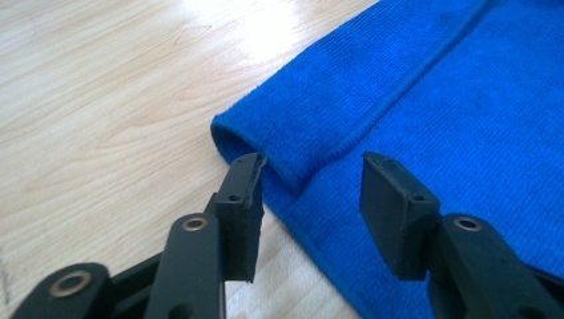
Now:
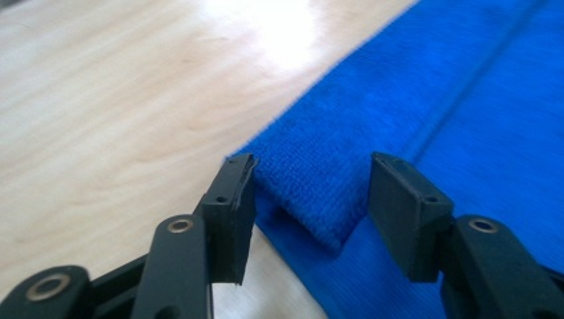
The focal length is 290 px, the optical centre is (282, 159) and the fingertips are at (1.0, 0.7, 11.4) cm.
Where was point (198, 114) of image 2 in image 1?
[187, 87]
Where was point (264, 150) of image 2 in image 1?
[246, 109]
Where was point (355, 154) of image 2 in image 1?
[321, 119]
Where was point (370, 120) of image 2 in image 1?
[334, 95]
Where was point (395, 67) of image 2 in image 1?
[358, 57]
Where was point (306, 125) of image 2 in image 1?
[283, 91]
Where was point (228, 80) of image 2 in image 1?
[213, 60]
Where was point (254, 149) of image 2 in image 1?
[238, 109]
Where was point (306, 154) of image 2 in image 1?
[281, 113]
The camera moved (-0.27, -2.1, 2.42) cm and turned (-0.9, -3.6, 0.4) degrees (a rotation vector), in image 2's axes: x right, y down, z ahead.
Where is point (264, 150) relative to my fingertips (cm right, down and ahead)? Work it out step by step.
Match in image 1: (246, 109)
Lens distortion: small
With the camera's turn undone = (246, 109) rotated by (0.9, 3.6, -0.4) degrees = (264, 105)
Shift in y = 105 - 150 = -45 px
Pixels from centre = 105 - 159 = -54 px
Depth = (focal length · move down - pixels from centre · move ahead) / shift = (290 · (-2.1) - (-54) · 2.42) / (-45) = (-609 - (-130.68)) / (-45) = -478.32 / (-45) = 10.6 cm
Right of the camera = (x - centre x) · depth / focal length = (264 - 282) · 10.6 / 290 = -0.7 cm
Down from the camera = (y - centre y) · depth / focal length = (150 - 159) · 10.6 / 290 = -0.3 cm
From the fingertips = (right, down, depth) - fingertips = (-0.7, -0.3, 10.6) - (1.0, 0.7, 11.4) = (-1.7, -1.0, -0.8) cm
If I closed now, would that point be between the fingertips? maybe
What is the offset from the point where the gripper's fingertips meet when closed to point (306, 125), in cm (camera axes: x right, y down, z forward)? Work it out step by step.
Match in image 1: (283, 91)
Lens distortion: small
With the camera's turn undone = (283, 91) rotated by (0.9, 3.6, -0.4) degrees = (301, 86)
Shift in y = 86 - 125 = -39 px
Pixels from centre = 86 - 159 = -73 px
Depth = (focal length · move down - pixels from centre · move ahead) / shift = (290 · (-2.1) - (-73) · 2.42) / (-39) = (-609 - (-176.66)) / (-39) = -432.34 / (-39) = 11.1 cm
Right of the camera = (x - centre x) · depth / focal length = (306 - 282) · 11.1 / 290 = 0.9 cm
Down from the camera = (y - centre y) · depth / focal length = (125 - 159) · 11.1 / 290 = -1.3 cm
From the fingertips = (right, down, depth) - fingertips = (0.9, -1.3, 11.1) - (1.0, 0.7, 11.4) = (-0.1, -2.0, -0.3) cm
If I closed now, would that point be between the fingertips? no
